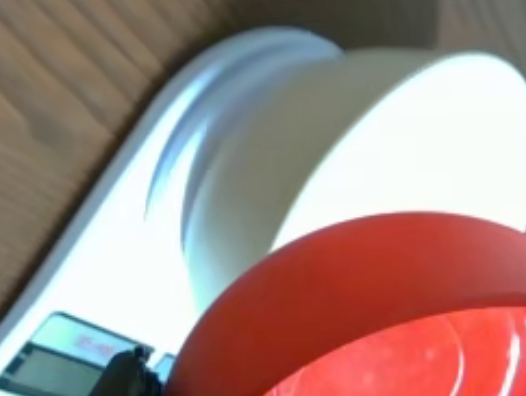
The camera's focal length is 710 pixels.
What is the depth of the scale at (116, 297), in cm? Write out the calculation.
True size ≈ 20.6 cm
Edge pixels: (20, 296), (512, 70)
Size in pixels = √((512 - 20)² + (296 - 70)²) = 541 px
Depth = focal length × true size / size in pixels = 710 × 20.6 / 541 = 27.0 cm
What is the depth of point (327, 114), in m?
0.23
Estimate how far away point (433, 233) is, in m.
0.08
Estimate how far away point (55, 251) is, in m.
0.28
